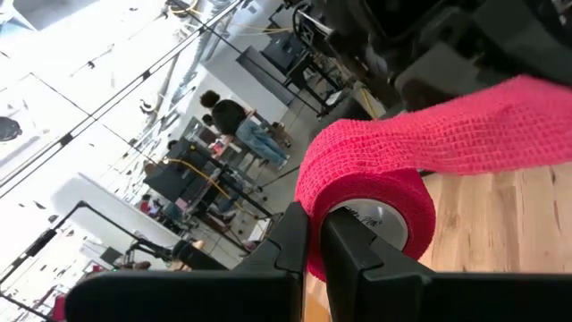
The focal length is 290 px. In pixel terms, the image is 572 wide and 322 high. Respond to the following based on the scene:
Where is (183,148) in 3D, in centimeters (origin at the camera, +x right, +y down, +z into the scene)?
(-102.3, -14.6, 282.6)

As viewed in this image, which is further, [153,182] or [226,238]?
[226,238]

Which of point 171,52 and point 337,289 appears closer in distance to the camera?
point 337,289

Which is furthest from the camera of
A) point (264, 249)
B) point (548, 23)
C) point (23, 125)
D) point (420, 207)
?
point (23, 125)

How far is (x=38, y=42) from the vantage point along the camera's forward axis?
2350 mm

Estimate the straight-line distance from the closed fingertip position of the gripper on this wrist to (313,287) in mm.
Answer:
674

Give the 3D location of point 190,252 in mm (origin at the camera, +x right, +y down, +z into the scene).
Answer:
(-660, 600, 1952)

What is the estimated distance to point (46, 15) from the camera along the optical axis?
214.2cm

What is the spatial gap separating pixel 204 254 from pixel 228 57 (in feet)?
13.77

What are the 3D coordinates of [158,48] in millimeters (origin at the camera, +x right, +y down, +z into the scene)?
(-1747, -1551, 3872)

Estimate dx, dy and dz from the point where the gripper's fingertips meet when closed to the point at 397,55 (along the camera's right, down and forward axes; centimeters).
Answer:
(5.7, -8.6, 6.7)

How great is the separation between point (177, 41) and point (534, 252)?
4486 millimetres

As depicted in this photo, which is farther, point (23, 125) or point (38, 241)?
point (23, 125)

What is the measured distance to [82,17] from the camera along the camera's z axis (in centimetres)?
246.9

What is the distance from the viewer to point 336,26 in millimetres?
235

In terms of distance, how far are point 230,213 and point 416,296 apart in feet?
12.95

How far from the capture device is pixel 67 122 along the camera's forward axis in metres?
3.29

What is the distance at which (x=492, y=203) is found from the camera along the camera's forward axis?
48.3cm

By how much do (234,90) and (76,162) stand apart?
2.70 metres

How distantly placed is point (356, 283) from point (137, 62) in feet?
14.32

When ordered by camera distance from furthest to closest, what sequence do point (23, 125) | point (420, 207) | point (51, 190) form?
point (51, 190) > point (23, 125) > point (420, 207)

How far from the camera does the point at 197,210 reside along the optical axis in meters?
2.87

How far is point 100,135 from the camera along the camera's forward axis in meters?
4.14

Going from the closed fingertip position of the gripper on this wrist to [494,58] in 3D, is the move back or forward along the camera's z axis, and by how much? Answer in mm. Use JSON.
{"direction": "forward", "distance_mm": 30}

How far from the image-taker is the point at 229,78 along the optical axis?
5271mm

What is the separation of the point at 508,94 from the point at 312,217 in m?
0.08

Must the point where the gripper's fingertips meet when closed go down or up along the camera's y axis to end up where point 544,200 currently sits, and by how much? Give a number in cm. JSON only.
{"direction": "down", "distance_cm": 3.5}
